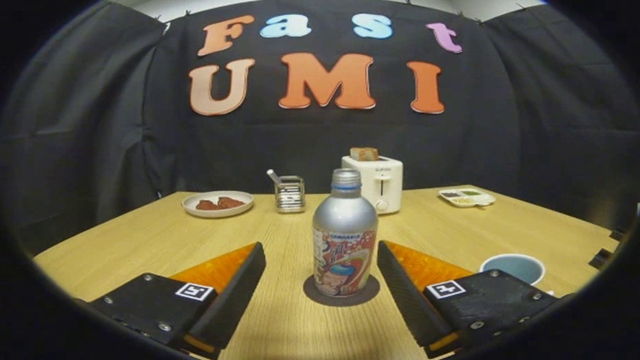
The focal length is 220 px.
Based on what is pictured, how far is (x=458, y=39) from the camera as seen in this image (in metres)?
0.681

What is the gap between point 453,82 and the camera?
0.740 meters

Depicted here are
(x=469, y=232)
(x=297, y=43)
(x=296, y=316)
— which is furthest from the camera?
(x=297, y=43)

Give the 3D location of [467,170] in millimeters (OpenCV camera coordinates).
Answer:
(644, -40, 825)

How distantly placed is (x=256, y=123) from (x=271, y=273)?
689mm

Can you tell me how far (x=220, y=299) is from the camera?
7.5 cm

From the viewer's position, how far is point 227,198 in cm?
62.1

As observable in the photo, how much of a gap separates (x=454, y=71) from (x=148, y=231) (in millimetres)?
1230

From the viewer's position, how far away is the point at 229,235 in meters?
0.417

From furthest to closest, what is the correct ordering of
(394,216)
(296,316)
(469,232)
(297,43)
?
1. (297,43)
2. (394,216)
3. (469,232)
4. (296,316)

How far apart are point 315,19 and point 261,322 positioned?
3.529 ft

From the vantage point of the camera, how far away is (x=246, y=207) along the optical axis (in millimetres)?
566

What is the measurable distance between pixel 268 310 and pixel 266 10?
3.779 feet

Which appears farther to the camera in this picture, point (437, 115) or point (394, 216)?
point (437, 115)

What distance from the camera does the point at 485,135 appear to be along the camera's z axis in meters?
0.773

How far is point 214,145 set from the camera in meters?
0.855

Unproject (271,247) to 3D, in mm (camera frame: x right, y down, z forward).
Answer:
(-86, 140, 380)

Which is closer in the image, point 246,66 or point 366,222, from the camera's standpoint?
point 366,222

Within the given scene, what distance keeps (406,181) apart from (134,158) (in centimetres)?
118.3

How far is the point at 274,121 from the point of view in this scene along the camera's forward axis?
82.2 cm

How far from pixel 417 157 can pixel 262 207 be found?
61.7 cm

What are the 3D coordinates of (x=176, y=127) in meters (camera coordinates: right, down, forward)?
(-0.654, -0.268, 0.851)

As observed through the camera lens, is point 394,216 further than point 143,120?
No
